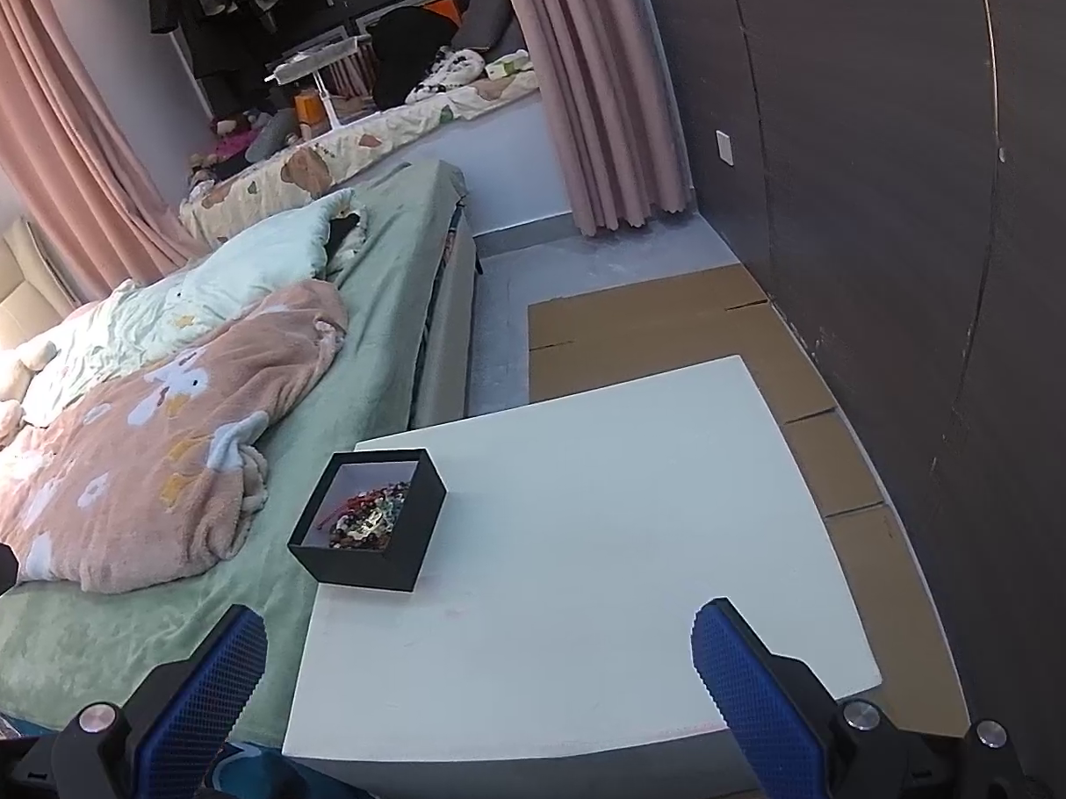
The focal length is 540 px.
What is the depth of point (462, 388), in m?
1.226
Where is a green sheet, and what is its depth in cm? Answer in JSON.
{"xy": [50, 651], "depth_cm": 54.9}
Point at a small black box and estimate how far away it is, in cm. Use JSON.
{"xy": [392, 567], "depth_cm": 43.2}
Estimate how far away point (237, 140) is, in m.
2.187
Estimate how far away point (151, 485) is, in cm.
58.3
